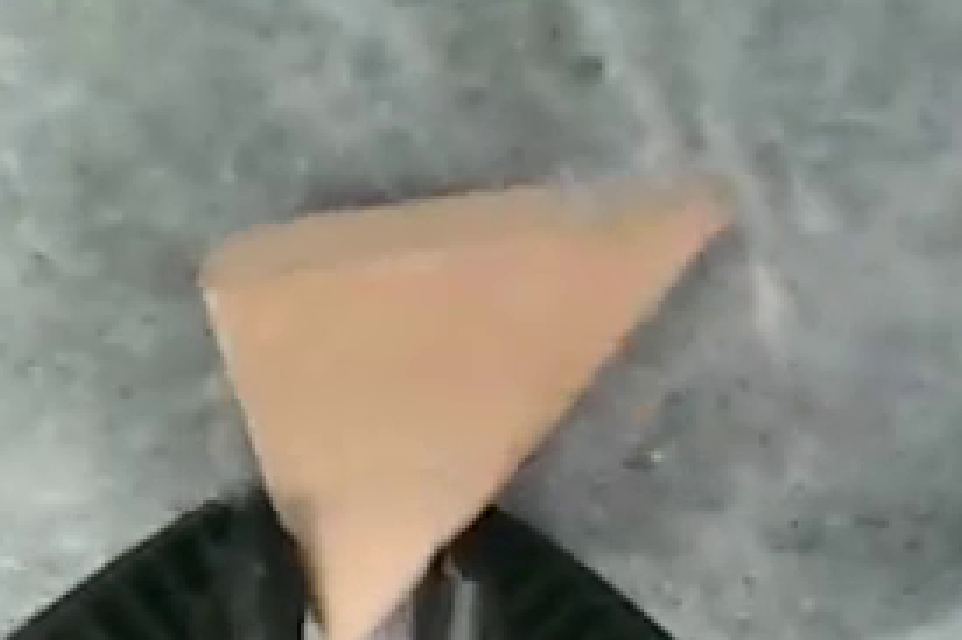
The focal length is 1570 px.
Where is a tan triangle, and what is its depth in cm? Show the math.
Location: (425, 358)
Opposite edges: (291, 220), (541, 439)
Span in pixels = √((541 - 291)² + (439 - 220)²) = 332 px
True span ≈ 2.3 cm
Distance from the camera = focal length · true span / span in pixels = 1570 · 2.3 / 332 = 10.9 cm
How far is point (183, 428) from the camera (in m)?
0.116
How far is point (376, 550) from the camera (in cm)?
11.2
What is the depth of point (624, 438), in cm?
11.3
